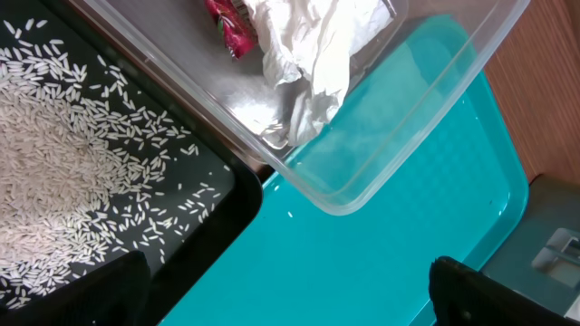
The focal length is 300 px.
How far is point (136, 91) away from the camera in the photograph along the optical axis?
0.646 feet

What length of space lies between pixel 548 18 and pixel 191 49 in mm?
405

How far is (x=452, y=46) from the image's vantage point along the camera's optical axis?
0.917 ft

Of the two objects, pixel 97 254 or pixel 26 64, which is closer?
pixel 26 64

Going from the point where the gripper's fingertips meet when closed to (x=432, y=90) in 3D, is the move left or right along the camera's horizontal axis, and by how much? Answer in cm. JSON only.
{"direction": "right", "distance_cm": 8.3}

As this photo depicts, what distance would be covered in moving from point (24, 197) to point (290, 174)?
17.2 centimetres

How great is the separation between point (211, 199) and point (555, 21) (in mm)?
440

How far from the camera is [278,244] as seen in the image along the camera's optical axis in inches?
10.45

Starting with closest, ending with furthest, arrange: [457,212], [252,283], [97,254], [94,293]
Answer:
1. [94,293]
2. [97,254]
3. [252,283]
4. [457,212]

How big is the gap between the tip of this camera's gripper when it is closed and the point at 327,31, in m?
0.14

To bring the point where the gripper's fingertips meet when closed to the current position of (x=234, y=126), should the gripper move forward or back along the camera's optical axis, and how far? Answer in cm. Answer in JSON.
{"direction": "forward", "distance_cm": 11.6}

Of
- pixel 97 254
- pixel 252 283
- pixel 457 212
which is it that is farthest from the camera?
pixel 457 212

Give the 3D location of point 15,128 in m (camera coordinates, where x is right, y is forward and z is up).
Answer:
(-0.165, 0.176, 0.021)

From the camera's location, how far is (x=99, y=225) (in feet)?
0.68

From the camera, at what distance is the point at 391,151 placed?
162 mm

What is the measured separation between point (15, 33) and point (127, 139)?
0.08 meters

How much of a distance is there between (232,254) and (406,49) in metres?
0.23

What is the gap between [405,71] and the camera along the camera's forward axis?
0.873 feet

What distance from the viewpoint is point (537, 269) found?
1.111 ft

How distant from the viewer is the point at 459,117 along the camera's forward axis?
317mm

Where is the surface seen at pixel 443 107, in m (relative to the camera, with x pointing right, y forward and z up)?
(0.084, 0.160, 0.031)

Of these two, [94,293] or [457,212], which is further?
[457,212]

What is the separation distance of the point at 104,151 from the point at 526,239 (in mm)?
463

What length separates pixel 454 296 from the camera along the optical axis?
0.08 m

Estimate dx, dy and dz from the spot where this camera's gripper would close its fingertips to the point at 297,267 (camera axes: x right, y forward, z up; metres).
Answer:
(0.009, 0.184, -0.065)

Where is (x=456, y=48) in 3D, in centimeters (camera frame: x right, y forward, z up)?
(16.3, 28.4, 11.2)

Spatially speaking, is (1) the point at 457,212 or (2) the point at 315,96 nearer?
(2) the point at 315,96
